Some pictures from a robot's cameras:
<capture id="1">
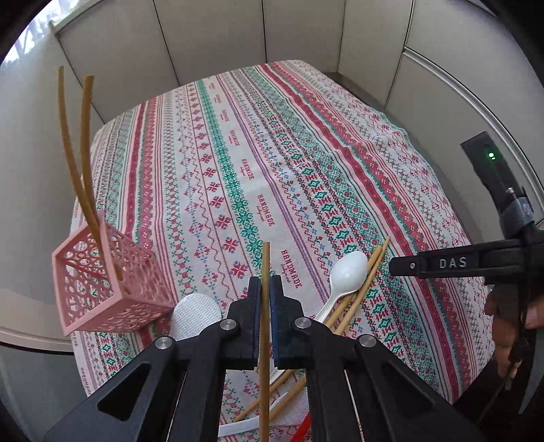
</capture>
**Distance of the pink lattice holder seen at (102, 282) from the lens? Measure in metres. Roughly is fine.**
0.17 metres.

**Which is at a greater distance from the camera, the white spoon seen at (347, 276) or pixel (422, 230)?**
Pixel (422, 230).

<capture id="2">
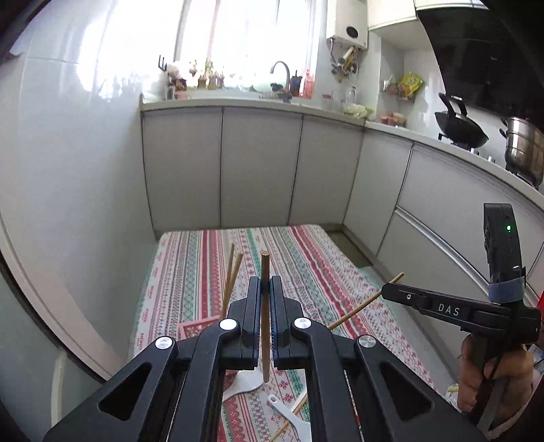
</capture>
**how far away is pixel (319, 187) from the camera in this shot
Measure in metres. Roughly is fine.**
1.18 metres.

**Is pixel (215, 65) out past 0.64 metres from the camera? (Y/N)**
Y.

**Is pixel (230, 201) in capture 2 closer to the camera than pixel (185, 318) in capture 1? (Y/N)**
N.

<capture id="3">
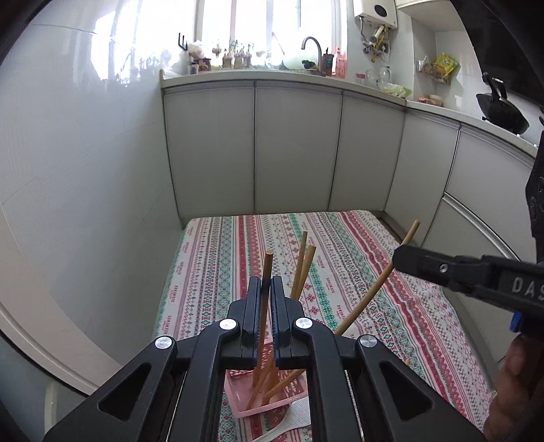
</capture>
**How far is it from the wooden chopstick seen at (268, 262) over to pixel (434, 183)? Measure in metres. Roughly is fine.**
1.02 metres.

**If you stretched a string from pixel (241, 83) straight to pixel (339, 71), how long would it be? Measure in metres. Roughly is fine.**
0.95 metres.

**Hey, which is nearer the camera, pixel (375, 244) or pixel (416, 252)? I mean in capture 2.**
Pixel (416, 252).

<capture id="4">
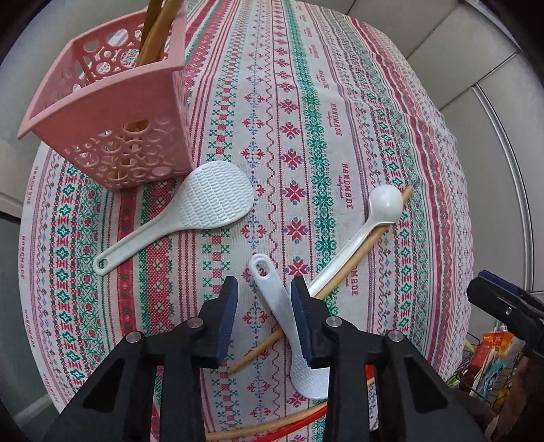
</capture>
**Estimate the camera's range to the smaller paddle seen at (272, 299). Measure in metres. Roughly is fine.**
0.13 metres.

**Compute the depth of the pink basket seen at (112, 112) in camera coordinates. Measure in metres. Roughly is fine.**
0.05 metres.

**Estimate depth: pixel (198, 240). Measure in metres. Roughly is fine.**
0.14 metres.

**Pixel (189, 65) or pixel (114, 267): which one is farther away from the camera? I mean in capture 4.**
Pixel (189, 65).

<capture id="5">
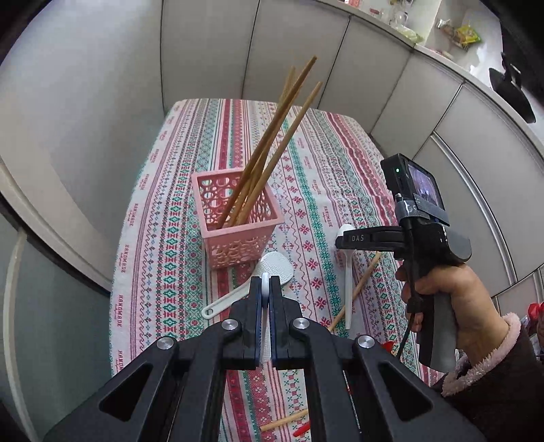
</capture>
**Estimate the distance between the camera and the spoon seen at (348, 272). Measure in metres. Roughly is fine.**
0.29 metres.

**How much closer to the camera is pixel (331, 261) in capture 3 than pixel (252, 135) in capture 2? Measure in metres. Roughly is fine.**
0.48 metres.

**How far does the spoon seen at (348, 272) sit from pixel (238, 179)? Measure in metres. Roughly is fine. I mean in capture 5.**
0.21 metres.

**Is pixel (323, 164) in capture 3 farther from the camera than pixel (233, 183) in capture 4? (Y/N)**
Y.

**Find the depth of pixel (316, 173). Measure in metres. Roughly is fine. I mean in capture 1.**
0.25 metres.

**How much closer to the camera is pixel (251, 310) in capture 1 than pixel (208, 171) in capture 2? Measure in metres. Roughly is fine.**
0.90 metres.

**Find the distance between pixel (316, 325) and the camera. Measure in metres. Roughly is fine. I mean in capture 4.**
0.08 metres.

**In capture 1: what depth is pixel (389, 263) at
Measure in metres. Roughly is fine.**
0.18 metres.

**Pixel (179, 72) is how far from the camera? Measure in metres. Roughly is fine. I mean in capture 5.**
0.69 metres.

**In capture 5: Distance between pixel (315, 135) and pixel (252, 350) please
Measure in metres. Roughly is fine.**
0.52 metres.

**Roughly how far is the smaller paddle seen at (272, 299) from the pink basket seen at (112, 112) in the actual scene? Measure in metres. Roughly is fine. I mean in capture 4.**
0.14 metres.

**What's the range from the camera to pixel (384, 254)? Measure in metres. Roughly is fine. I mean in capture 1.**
0.21 metres.

